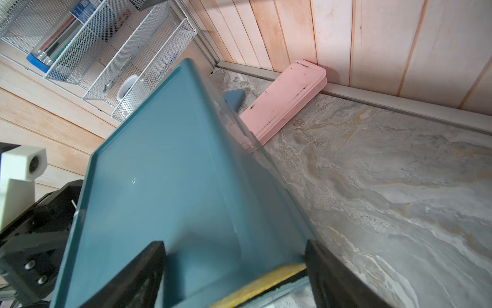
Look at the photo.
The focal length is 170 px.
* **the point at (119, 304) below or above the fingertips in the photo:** below
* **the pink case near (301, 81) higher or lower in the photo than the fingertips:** higher
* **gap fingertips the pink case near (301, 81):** 343 mm
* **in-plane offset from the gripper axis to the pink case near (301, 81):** right: 130 mm and up: 51 mm
